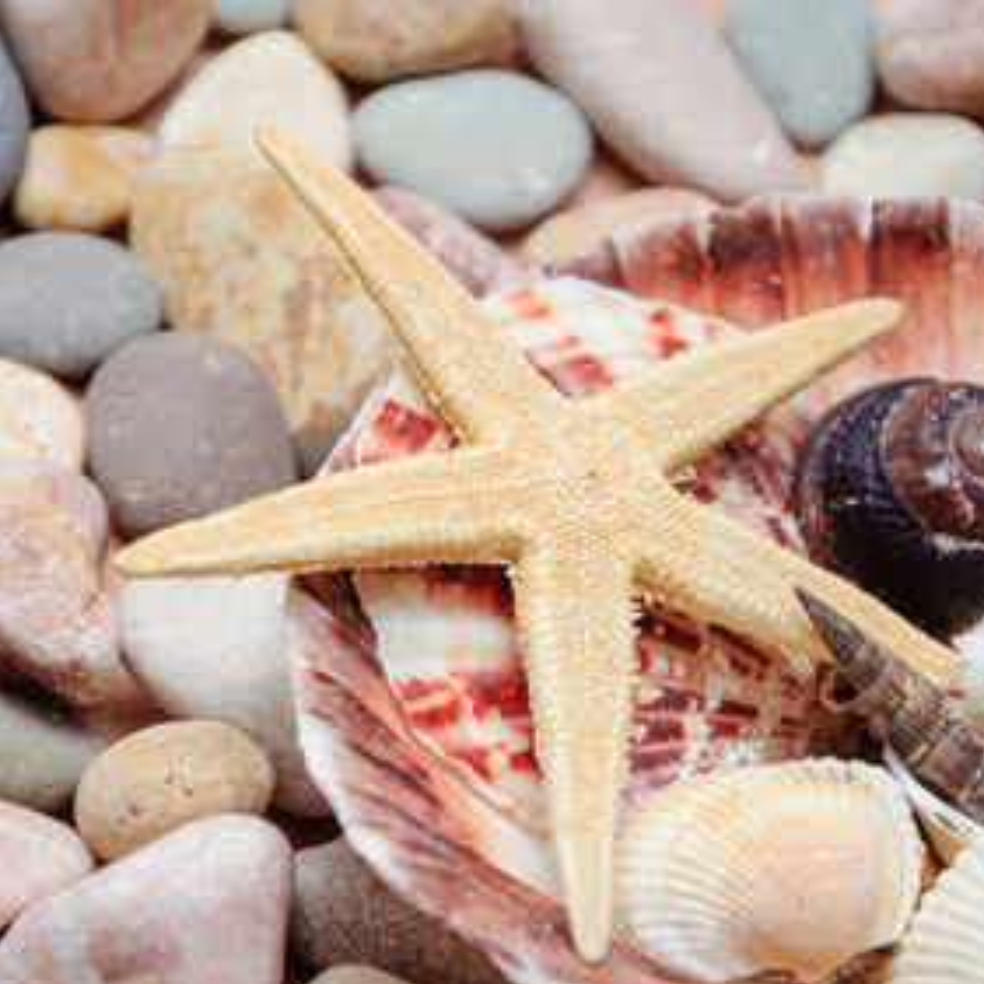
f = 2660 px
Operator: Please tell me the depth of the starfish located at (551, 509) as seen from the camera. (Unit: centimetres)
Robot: 28.2 cm
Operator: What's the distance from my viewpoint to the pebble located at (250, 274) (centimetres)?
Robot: 33.4 cm
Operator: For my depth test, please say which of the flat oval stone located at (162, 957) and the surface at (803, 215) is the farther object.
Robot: the surface at (803, 215)
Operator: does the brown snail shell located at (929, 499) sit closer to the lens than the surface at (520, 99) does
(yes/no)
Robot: yes
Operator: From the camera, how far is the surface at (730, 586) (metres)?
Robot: 0.285 m
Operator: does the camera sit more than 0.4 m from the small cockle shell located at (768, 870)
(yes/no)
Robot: no
